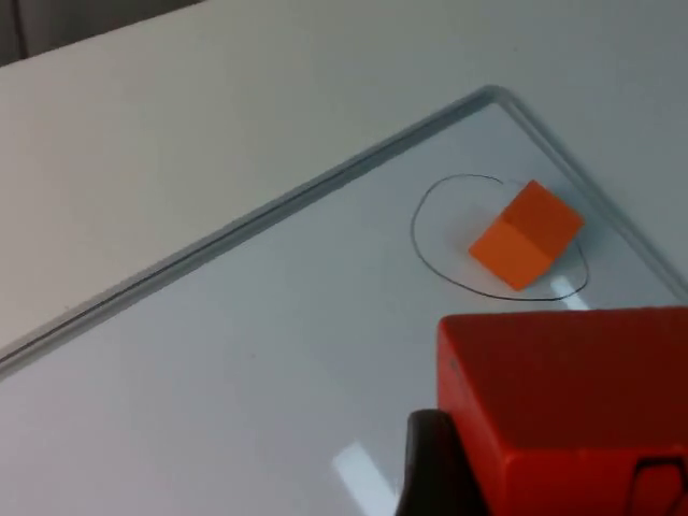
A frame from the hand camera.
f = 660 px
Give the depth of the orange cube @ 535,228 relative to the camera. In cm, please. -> 46.5 centimeters
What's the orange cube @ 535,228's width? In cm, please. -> 5.0 centimeters
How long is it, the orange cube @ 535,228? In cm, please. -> 7.1 centimeters
